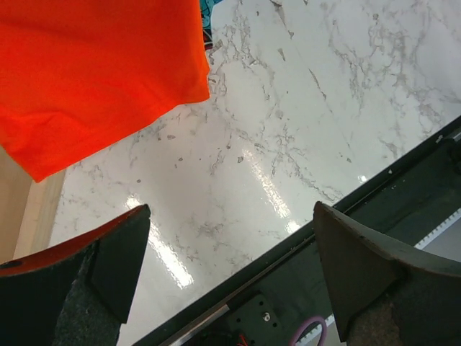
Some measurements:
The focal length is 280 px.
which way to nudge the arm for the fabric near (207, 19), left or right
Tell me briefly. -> The lateral correction needed for the fabric near (207, 19) is to the left.
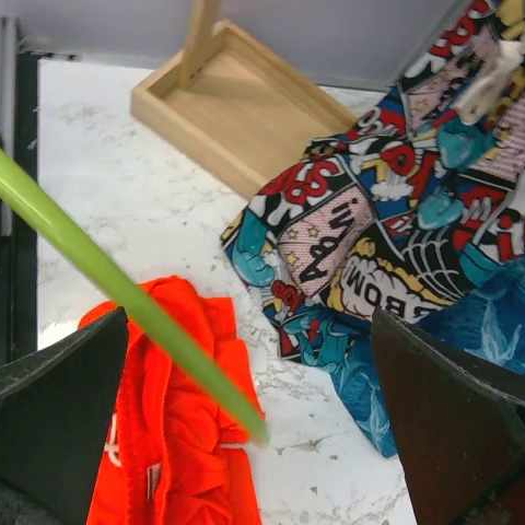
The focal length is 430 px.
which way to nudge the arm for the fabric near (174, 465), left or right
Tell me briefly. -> The lateral correction needed for the fabric near (174, 465) is to the left.
